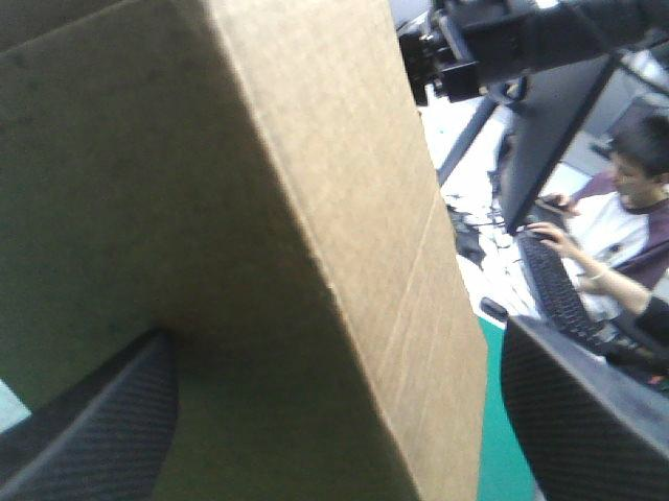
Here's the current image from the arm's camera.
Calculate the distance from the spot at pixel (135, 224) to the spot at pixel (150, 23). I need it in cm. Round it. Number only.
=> 4
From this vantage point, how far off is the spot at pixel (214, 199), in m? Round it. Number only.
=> 0.10
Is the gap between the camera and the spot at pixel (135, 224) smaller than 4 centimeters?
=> nope
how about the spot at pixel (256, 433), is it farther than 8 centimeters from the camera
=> yep
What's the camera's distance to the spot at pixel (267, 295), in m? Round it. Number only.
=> 0.11
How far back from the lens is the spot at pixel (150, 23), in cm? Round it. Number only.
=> 9
